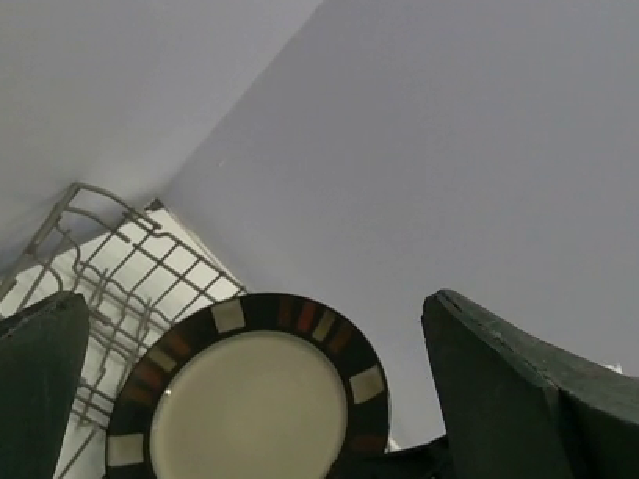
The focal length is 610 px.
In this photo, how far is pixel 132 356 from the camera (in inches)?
23.46

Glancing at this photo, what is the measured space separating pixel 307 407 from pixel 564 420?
0.403 metres

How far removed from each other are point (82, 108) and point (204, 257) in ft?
1.306

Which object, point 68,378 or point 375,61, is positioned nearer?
point 68,378

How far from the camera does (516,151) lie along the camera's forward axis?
0.742m

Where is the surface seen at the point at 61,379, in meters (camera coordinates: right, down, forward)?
(-0.056, 0.031, 0.130)

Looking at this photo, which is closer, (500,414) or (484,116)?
(500,414)

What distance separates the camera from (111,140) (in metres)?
0.564

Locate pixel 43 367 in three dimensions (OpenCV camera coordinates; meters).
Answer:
(-0.056, 0.026, 0.120)

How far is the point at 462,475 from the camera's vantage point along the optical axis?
0.128m

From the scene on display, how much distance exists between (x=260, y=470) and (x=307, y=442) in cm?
4.0

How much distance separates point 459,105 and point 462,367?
66.0 centimetres

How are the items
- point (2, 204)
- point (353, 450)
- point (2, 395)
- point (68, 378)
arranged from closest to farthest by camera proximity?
point (2, 395) < point (68, 378) < point (353, 450) < point (2, 204)

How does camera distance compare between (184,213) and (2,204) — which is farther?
(184,213)

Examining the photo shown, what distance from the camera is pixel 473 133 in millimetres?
748

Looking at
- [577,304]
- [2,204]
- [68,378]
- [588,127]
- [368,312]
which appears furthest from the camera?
[368,312]

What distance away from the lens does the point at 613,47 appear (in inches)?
26.96

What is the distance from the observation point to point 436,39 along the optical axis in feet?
2.396

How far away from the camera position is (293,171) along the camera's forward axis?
819 mm

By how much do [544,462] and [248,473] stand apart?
394 millimetres

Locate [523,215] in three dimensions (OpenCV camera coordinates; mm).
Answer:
(246, -29, 758)

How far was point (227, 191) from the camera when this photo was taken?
851 millimetres

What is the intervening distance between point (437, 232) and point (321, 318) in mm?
336
